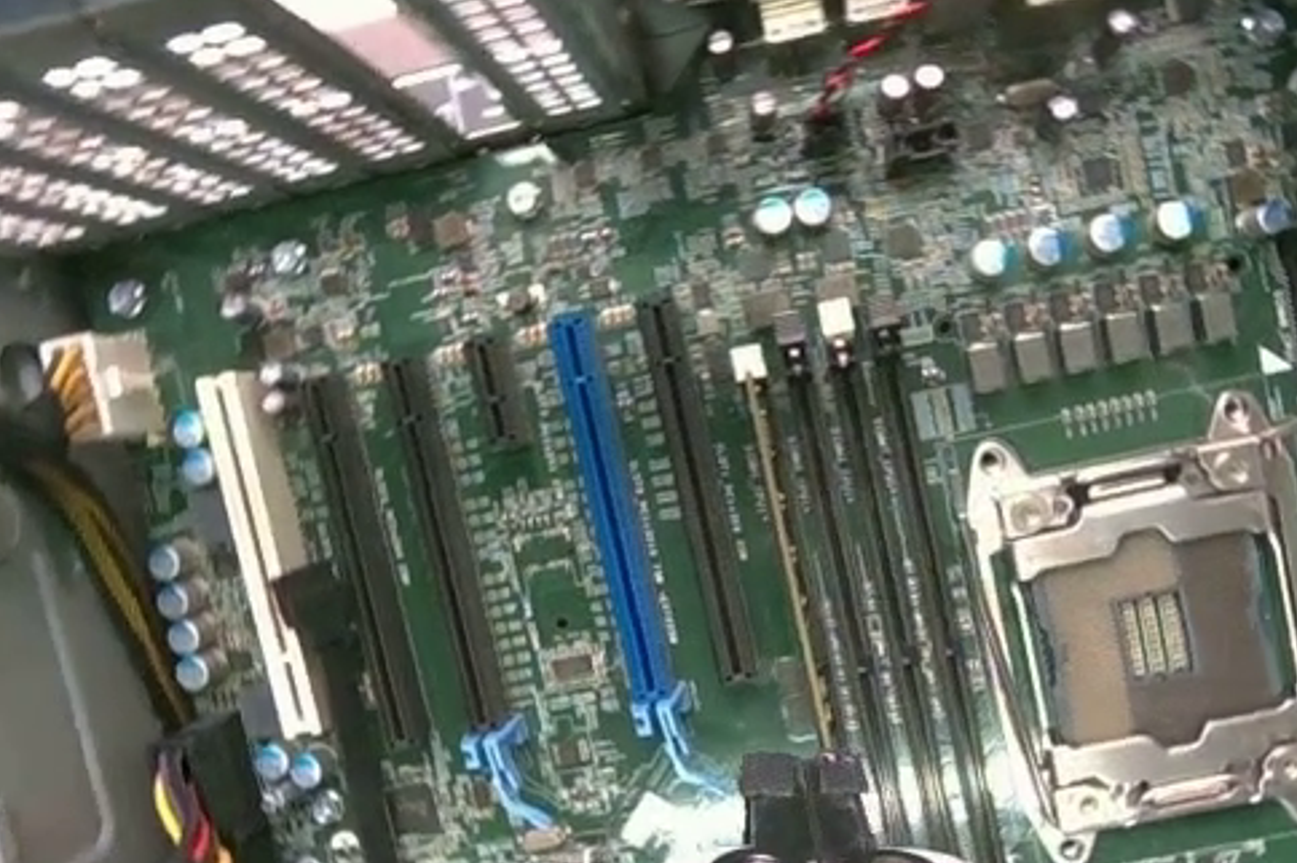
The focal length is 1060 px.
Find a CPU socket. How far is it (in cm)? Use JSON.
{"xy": [1153, 609], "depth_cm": 24.3}
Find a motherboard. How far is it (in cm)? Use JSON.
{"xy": [606, 462], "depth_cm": 24.0}
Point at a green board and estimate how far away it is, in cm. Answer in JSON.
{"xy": [427, 261], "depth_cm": 25.0}
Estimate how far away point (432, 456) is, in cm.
24.6
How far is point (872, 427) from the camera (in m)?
0.245
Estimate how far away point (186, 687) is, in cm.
25.2
